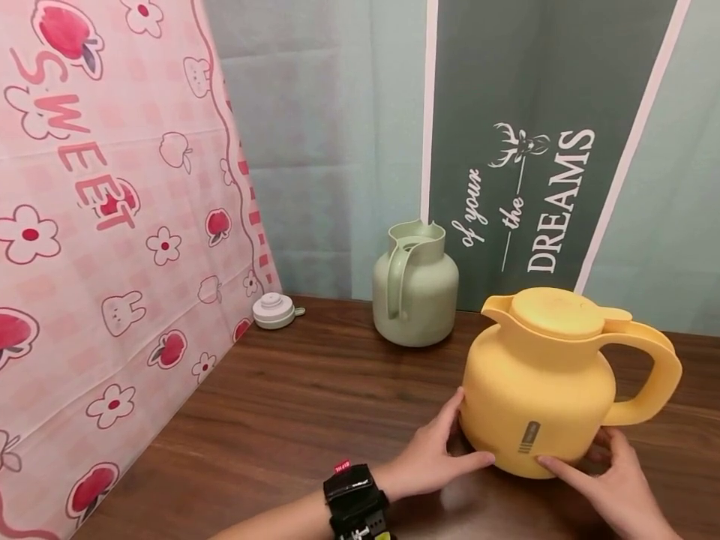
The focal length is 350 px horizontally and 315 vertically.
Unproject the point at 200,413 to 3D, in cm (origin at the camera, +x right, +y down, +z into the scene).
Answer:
(-26.2, 26.0, 56.1)

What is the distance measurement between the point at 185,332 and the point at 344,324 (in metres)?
0.32

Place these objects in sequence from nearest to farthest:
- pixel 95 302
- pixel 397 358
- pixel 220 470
pixel 95 302
pixel 220 470
pixel 397 358

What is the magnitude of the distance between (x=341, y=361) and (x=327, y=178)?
1.267 ft

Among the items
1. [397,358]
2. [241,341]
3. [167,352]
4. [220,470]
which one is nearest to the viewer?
[220,470]

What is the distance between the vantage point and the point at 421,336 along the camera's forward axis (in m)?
0.63

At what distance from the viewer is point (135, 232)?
47.4cm

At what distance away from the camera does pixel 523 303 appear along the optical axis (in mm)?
380

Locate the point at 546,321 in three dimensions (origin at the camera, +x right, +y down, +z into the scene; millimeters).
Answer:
(190, 58, 354)

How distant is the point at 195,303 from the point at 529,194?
62.1 cm

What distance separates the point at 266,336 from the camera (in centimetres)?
73.5

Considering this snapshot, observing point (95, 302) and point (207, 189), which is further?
point (207, 189)

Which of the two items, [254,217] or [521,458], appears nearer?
[521,458]

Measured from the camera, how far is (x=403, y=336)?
2.080 feet

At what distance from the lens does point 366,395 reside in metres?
0.57

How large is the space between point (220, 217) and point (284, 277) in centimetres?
25.4

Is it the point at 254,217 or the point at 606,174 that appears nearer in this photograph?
the point at 606,174

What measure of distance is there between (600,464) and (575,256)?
38.7cm

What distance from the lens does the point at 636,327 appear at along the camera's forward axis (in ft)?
1.16

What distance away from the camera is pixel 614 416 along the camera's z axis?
1.316 ft

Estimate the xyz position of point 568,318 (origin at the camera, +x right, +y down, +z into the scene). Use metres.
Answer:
(0.212, 0.054, 0.354)

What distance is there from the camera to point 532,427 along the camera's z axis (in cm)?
37.2

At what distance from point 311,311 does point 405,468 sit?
479 mm
